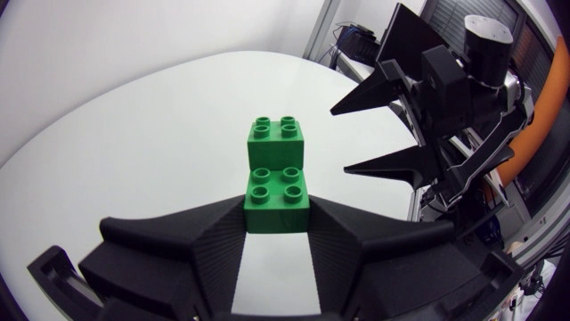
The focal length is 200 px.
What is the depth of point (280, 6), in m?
0.846
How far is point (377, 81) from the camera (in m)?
0.188
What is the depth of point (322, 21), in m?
0.829
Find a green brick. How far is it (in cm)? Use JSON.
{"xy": [276, 143], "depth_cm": 11.3}
